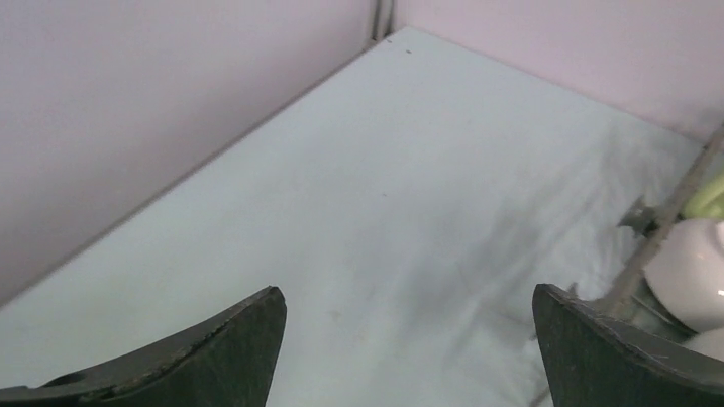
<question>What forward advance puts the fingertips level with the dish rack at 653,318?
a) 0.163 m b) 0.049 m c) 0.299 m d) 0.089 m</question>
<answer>d</answer>
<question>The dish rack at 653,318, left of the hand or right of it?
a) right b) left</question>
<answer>a</answer>
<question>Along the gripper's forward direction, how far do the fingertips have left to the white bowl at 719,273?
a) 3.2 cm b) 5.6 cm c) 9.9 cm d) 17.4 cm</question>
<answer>c</answer>
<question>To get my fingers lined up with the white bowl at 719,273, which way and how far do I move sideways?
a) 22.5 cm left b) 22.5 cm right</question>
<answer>b</answer>
